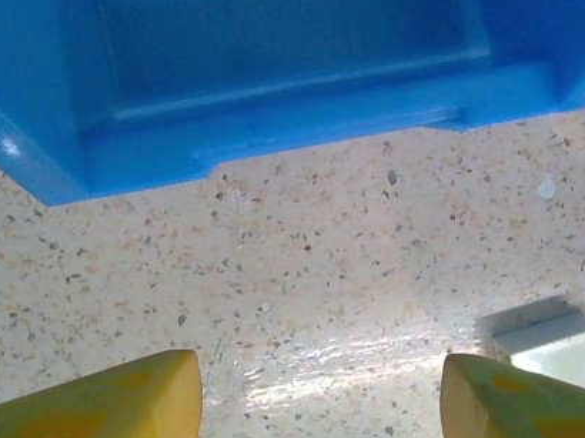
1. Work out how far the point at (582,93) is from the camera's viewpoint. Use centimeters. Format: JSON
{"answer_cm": 14.2}
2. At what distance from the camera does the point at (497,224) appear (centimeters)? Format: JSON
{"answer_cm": 21.6}
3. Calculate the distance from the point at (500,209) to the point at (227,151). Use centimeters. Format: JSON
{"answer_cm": 12.1}
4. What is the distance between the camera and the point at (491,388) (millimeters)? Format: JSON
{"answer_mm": 76}
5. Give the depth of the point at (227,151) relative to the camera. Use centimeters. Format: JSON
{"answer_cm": 14.5}
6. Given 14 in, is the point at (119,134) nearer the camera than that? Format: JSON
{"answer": true}
